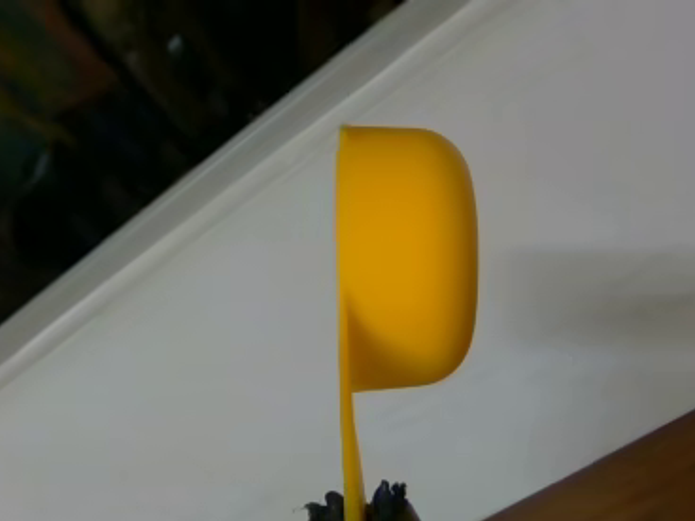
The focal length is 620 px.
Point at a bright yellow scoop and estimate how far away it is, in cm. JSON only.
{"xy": [403, 185], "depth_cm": 11.1}
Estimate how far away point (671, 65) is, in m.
0.367
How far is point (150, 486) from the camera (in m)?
0.500
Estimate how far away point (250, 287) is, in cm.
42.0
